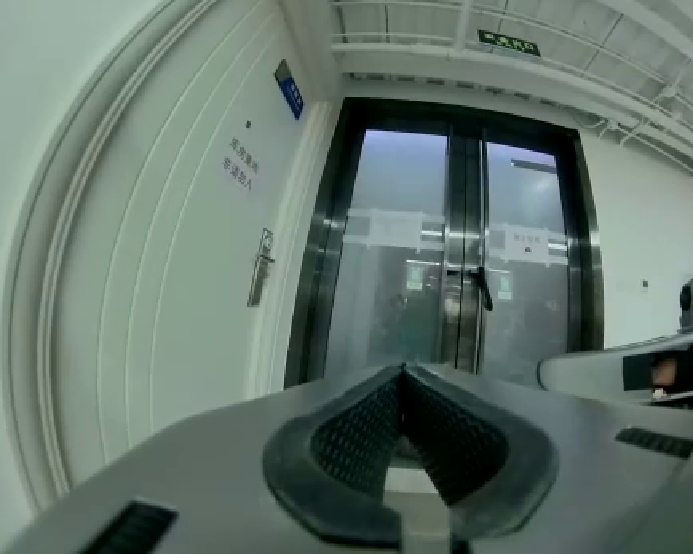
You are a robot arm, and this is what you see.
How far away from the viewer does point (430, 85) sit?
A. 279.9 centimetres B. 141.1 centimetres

B

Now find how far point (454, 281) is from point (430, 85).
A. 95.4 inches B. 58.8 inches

B

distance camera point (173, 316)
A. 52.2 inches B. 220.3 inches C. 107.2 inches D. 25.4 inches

D

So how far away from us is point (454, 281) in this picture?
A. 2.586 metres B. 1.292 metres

B

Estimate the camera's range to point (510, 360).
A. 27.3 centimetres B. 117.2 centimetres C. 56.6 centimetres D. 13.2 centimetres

B

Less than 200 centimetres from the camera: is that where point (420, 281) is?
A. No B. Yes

B

